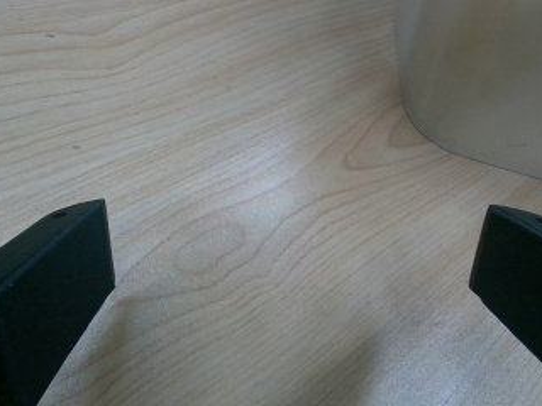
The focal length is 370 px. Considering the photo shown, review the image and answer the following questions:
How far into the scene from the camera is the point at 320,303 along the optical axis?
0.12 meters

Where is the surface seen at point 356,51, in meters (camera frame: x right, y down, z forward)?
(0.046, -0.082, 0.201)

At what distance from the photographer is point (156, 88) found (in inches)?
6.08

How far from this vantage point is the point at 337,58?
0.637 feet

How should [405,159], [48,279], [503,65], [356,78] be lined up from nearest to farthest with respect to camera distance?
[48,279], [503,65], [405,159], [356,78]

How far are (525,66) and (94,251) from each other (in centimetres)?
15.2

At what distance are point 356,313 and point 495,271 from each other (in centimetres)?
4.3

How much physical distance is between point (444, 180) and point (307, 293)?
8.4 cm

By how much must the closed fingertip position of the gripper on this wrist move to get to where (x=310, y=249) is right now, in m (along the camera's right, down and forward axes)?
(0.008, 0.008, 0.012)

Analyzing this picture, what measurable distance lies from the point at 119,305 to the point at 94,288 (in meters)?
0.03

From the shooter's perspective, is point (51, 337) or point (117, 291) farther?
point (117, 291)

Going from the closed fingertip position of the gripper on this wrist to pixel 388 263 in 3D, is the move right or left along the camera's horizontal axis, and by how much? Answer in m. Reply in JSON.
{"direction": "right", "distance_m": 0.035}

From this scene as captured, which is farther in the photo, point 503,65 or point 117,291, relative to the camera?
point 503,65

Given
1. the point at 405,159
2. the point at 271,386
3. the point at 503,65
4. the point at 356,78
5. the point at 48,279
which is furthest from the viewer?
the point at 356,78

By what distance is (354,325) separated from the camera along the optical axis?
0.371ft

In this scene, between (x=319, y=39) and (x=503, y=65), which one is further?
(x=319, y=39)

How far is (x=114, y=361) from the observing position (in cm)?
9.4

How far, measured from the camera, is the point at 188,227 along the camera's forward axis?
0.396ft

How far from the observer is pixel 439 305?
0.12m

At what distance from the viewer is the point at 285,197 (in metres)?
0.14

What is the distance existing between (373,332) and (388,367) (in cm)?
1.1

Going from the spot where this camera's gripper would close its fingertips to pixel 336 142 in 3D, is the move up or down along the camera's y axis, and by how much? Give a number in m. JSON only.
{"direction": "up", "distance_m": 0.033}

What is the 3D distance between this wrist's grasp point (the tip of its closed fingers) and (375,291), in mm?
37

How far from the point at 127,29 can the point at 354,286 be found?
155 millimetres

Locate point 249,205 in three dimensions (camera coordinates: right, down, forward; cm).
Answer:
(-0.8, 0.1, 13.0)

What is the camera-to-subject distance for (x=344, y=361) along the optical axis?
0.11 metres

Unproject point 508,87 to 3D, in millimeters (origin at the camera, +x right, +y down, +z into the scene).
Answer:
(89, -44, 141)
